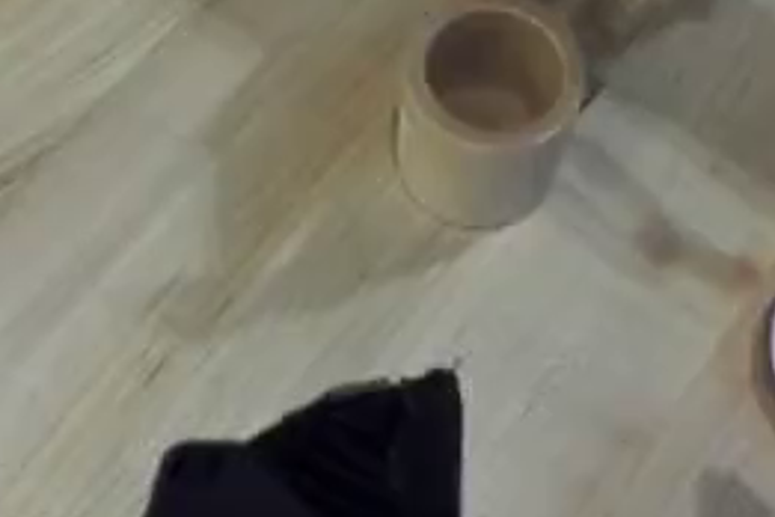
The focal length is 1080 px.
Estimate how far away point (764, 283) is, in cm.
38.7
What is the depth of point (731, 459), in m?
0.36
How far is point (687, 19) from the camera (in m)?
0.42
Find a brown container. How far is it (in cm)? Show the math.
Location: (494, 69)
Endpoints: (398, 104), (573, 120)
Size in the image = √((573 − 398)² + (120 − 104)²) = 176 px
Real size ≈ 5.5 cm
Depth = focal length × real size ÷ size in the image = 1080 × 5.5 ÷ 176 = 33.8 cm
